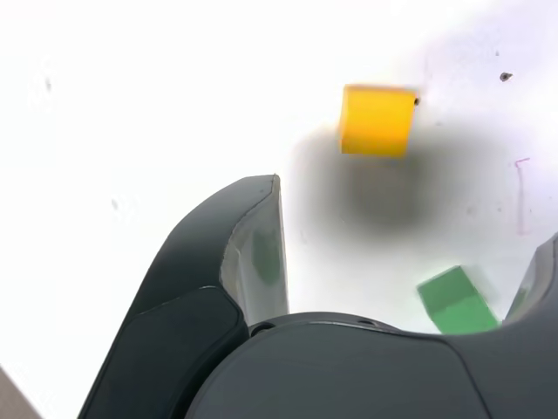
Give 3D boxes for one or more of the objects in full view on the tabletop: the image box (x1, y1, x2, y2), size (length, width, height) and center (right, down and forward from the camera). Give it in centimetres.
1. yellow block: [340, 85, 417, 157], [4.3, 4.0, 4.0], [6.3, -6.1, 22.9] cm
2. green block: [418, 266, 500, 334], [4.0, 3.8, 3.8], [14.4, 7.7, 27.9] cm

